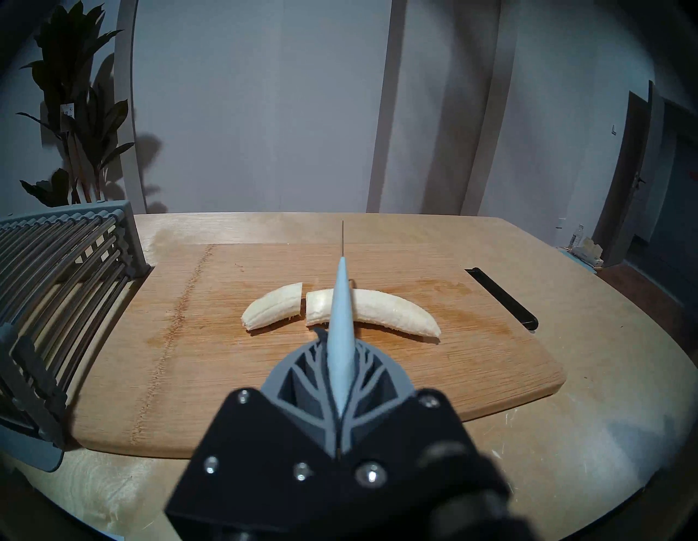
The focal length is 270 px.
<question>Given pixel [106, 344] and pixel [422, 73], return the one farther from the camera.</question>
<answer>pixel [422, 73]</answer>
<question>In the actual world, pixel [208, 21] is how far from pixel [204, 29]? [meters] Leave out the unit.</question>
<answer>0.046</answer>
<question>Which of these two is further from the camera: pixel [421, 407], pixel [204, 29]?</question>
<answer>pixel [204, 29]</answer>
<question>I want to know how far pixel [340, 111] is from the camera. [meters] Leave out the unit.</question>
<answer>1.268</answer>
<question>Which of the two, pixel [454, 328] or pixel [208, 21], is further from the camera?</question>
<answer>pixel [208, 21]</answer>
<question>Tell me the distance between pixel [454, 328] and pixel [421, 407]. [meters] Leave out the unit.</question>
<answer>0.184</answer>
